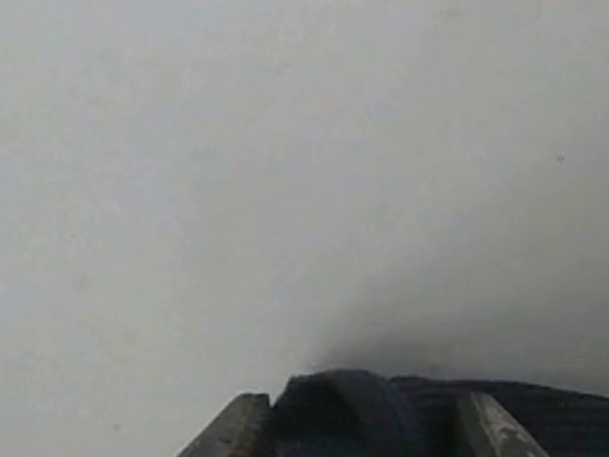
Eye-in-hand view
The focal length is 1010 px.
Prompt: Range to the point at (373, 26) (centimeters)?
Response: 15 cm.

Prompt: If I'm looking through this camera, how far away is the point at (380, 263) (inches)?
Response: 6 in.

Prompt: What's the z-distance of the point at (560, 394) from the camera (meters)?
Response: 0.15 m.

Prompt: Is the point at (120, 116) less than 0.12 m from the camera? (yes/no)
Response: No.

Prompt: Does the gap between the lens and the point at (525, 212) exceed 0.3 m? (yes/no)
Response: No.

